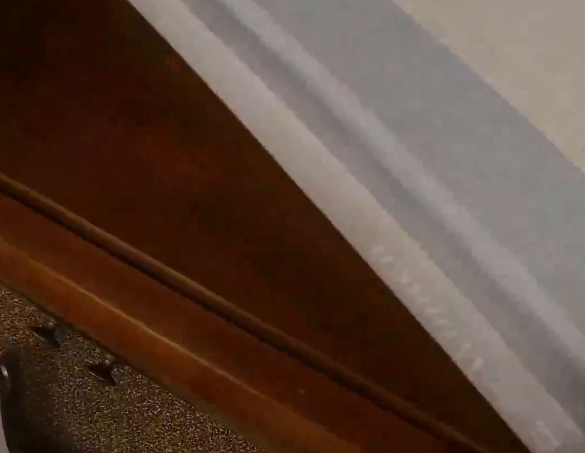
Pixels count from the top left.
What is the Euclidean distance between the spot at pixel <285, 104> and the spot at pixel <184, 356>?
1. 8.6 centimetres
2. 6.0 centimetres
2
Find the distance between the spot at pixel <386, 159> and the camera.
1. 17.7 centimetres
2. 11.2 centimetres
3. 7.2 centimetres
4. 4.6 centimetres
2
depth of the spot at pixel <544, 244>
1. 10.5 centimetres
2. 6.9 centimetres
1
